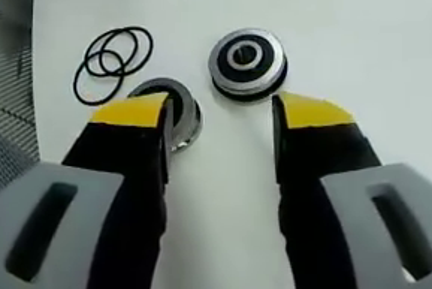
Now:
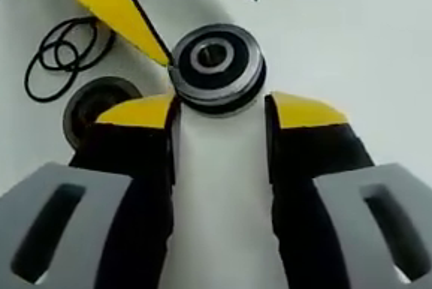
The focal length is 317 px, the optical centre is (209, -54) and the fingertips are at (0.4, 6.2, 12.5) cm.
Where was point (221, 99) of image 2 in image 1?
[254, 90]
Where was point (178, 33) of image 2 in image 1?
[211, 38]
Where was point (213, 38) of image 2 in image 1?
[244, 40]
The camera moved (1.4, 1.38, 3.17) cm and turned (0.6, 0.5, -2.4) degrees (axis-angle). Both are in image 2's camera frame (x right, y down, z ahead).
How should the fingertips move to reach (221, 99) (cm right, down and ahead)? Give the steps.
Same point in image 1: (254, 90)
Lens distortion: too large to triangulate
Depth by eye ≈ 11.8 cm
Right of the camera ≈ 0.5 cm
Down from the camera ≈ 6.2 cm
Offset = (right, down, depth) − fingertips = (0.5, 6.2, 11.8) − (0.4, 6.2, 12.5) = (0.1, 0.0, -0.7) cm
Would the fingertips close on that exact spot? yes
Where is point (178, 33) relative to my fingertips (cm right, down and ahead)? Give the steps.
Same point in image 1: (211, 38)
Lens distortion: small
Without the rotation = (211, 38) rotated by (-0.6, -0.5, 2.4) degrees = (204, 42)
Parallax in x = 204 − 178 = 26 px
Pixels from centre = 204 − 209 = -5 px
Depth = (focal length × move right − pixels from centre × move ahead) / parallax = (317 × 1.4 − (-5) × 3.17) / 26 = (443.8 − (-15.85)) / 26 = 459.65 / 26 = 17.7 cm
Right of the camera ≈ -1.8 cm
Down from the camera ≈ 5.0 cm
Offset = (right, down, depth) − fingertips = (-1.8, 5.0, 17.7) − (0.4, 6.2, 12.5) = (-2.2, -1.2, 5.2) cm
Would the fingertips close on that exact spot? no
